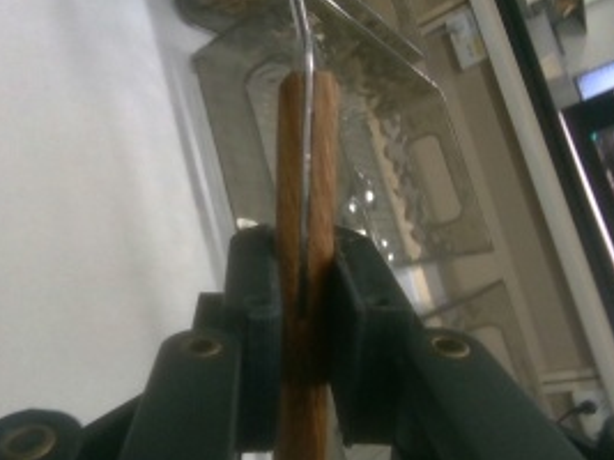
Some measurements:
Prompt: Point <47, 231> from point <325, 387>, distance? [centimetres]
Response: 13.4 centimetres

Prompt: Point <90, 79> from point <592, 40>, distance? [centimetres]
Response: 420.6 centimetres

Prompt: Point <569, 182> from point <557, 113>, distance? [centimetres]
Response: 14.9 centimetres

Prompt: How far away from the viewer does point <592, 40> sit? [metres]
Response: 3.673 metres

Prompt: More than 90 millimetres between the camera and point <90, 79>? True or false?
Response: true

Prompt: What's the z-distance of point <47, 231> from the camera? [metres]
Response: 0.175 metres

